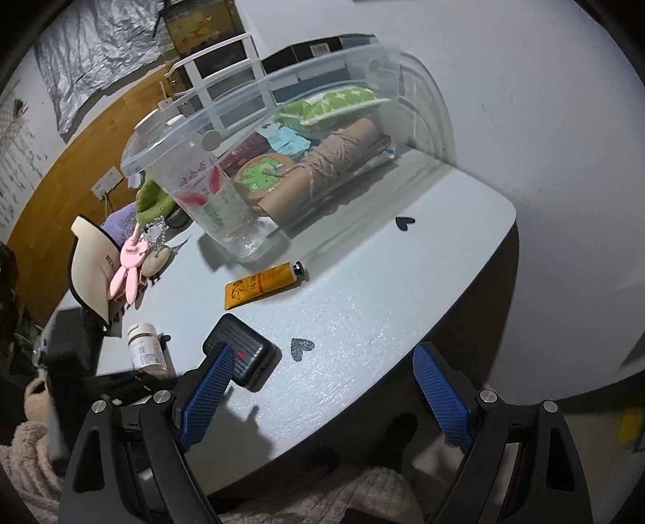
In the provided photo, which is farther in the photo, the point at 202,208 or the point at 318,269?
the point at 318,269

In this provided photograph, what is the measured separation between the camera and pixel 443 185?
0.33m

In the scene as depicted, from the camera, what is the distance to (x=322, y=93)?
31.1 centimetres

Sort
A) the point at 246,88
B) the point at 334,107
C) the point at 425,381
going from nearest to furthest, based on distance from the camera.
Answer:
the point at 425,381
the point at 246,88
the point at 334,107

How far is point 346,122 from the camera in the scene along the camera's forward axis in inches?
12.23

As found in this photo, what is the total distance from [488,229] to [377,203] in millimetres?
156

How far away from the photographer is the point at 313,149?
0.30 metres

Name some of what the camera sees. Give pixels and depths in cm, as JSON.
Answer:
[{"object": "white bottle", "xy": [145, 347], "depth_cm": 24.3}, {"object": "grey heart sticker", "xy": [301, 347], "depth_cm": 24.6}, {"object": "orange tube", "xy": [262, 284], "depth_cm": 28.3}, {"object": "pale table", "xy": [383, 302], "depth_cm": 25.2}, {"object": "pink rabbit toy", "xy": [128, 262], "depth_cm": 35.2}, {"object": "stone", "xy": [155, 262], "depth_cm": 35.2}]

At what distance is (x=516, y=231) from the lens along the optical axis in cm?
30.8

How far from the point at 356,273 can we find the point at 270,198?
139mm

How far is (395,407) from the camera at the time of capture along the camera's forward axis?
0.78m

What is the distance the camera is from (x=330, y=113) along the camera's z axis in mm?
297

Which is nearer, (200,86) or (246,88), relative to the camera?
(246,88)

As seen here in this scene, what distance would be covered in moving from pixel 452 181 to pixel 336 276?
23.4 cm

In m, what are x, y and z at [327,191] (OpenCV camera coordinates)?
(0.007, -0.096, 0.331)

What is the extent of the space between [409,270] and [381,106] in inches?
9.84

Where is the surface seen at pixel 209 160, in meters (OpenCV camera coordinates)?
(-0.108, -0.099, 0.211)

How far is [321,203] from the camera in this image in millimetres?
339
